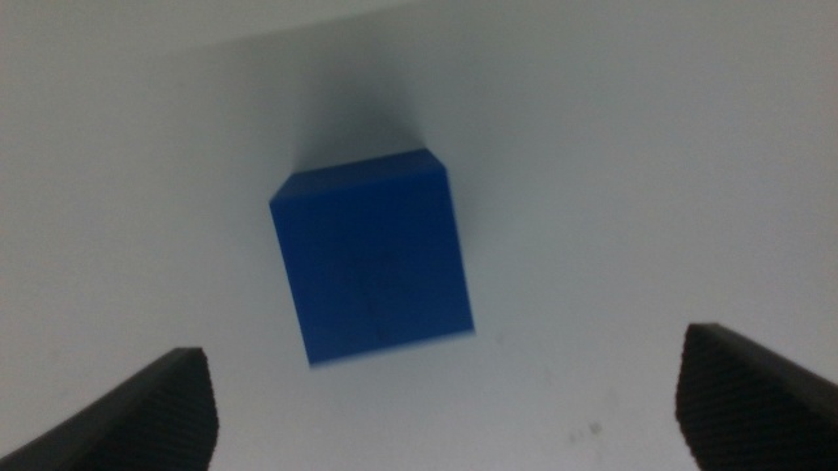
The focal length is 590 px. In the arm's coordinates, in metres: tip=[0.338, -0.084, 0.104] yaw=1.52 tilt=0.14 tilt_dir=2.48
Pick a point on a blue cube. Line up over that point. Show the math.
Blue cube: pixel (362, 213)
Going straight down, the gripper lands at: (421, 289)
Offset right in the image ≈ -0.015 m
Offset up in the image ≈ 0.023 m
Image right, in the arm's axes = (cos(yaw), sin(yaw)) = (cos(1.52), sin(1.52)) = (0.051, 0.999)
Image up, in the arm's axes = (-sin(yaw), cos(yaw)) = (-0.999, 0.051)
Move = offset right × image right + offset up × image up = -0.015 × (0.051, 0.999) + 0.023 × (-0.999, 0.051) = (-0.024, -0.014) m
New position = tip + move = (0.338, -0.084) + (-0.024, -0.014) = (0.314, -0.098) m
Length of the move = √((-0.024)² + (-0.014)²) = 0.028 m
Already lined up (within 0.02 m)? 0.028 ≥ 0.02, so no
